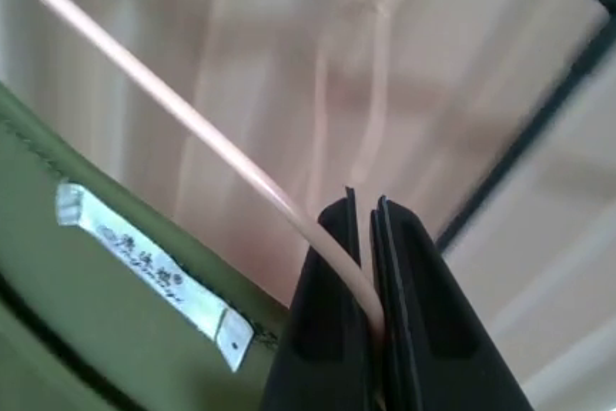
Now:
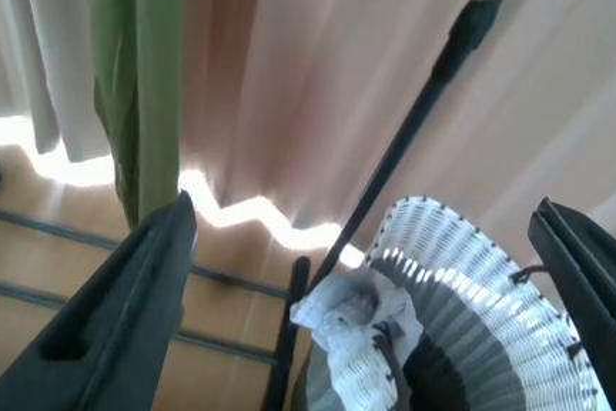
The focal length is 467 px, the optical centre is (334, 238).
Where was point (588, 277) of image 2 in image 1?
on the gripper
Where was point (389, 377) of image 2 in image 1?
out of view
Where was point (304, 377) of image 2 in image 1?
out of view
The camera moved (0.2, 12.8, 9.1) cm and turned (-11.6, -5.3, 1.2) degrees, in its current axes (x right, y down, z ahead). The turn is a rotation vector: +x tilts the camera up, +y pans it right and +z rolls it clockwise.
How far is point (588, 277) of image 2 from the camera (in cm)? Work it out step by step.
Match in image 1: it moves with the camera, so can't triangulate
Estimated depth: about 12.6 cm
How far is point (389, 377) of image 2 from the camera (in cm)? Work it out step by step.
Match in image 1: out of view, so can't triangulate
Estimated depth: about 57.7 cm
